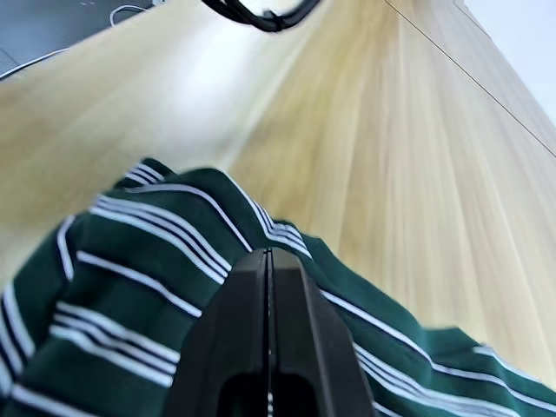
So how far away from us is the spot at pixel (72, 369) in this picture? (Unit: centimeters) approx. 9.8 cm
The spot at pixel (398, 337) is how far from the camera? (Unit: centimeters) approx. 16.1 cm
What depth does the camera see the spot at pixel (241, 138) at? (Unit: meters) approx. 0.199 m
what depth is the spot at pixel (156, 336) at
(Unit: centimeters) approx. 11.3 cm
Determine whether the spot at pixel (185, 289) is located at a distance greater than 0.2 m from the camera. nope
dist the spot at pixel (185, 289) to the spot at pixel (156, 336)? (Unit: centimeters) approx. 2.2 cm
